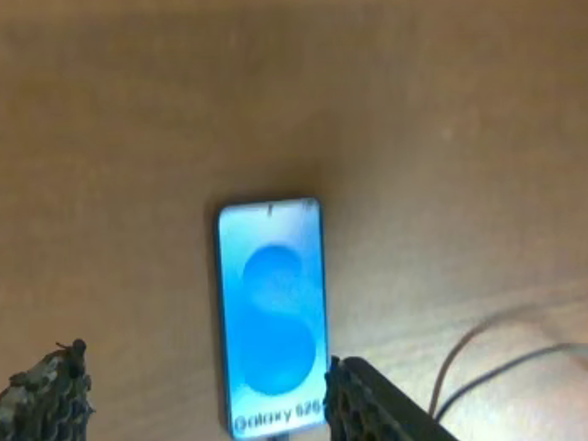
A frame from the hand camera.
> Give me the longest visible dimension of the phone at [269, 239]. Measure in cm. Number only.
15.7
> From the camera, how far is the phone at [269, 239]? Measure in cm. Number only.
36.0
